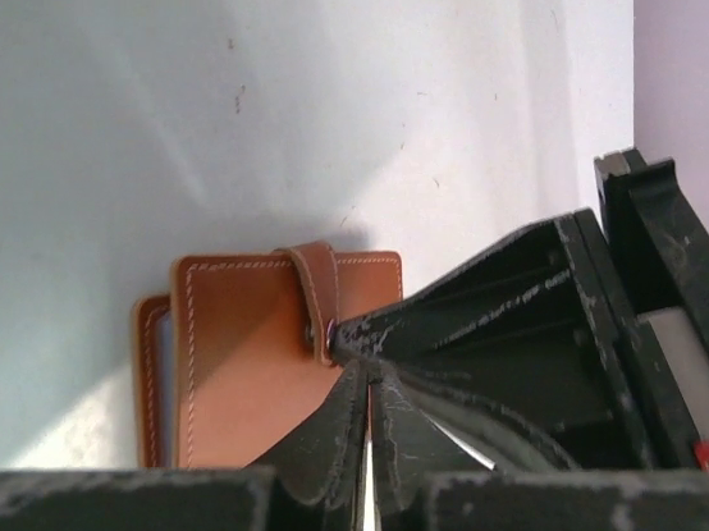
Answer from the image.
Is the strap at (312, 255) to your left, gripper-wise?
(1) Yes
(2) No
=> 1
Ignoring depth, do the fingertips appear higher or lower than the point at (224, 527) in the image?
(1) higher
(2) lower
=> 1
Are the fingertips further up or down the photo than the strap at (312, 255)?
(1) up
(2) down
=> 2
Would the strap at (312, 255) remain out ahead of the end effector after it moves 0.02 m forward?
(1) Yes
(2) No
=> 1
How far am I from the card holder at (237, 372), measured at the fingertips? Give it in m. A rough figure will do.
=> 0.04 m
